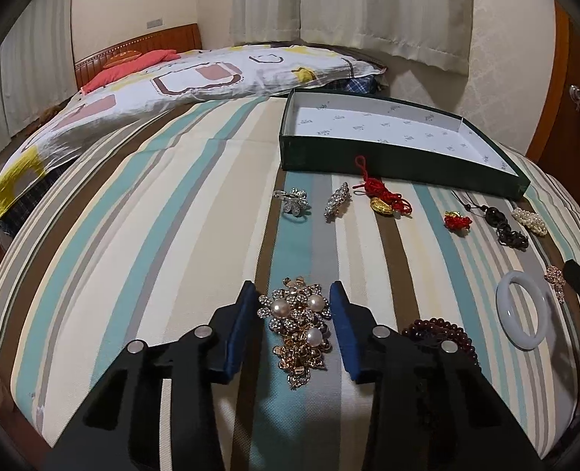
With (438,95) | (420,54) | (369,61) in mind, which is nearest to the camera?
(420,54)

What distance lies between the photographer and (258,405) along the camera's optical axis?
8.9 cm

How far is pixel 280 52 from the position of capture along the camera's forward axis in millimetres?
724

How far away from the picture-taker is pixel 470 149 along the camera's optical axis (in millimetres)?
289

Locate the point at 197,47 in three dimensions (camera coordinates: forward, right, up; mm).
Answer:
(1757, -1025, 2040)

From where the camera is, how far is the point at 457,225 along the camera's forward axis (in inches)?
6.20

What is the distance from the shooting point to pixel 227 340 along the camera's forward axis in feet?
0.248

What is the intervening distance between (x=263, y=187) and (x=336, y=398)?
166 millimetres

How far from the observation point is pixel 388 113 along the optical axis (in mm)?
340

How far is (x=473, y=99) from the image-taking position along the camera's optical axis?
1.899ft

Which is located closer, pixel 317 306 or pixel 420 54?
pixel 317 306

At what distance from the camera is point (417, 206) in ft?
0.602

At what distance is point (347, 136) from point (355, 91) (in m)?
0.651

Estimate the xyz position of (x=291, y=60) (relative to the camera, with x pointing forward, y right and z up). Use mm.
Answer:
(667, 4, 629)

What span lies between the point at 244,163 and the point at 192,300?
14.7cm

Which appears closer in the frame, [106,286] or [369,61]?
[106,286]

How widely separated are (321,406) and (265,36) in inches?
62.23

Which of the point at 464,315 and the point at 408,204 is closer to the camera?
the point at 464,315

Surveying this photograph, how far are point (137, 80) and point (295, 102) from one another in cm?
66.9

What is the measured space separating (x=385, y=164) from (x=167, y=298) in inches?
8.19

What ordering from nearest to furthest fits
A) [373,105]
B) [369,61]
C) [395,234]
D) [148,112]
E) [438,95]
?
[395,234] < [373,105] < [148,112] < [438,95] < [369,61]

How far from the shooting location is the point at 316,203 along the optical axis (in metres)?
0.183

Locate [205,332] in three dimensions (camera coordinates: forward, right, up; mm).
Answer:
(76, -31, -36)
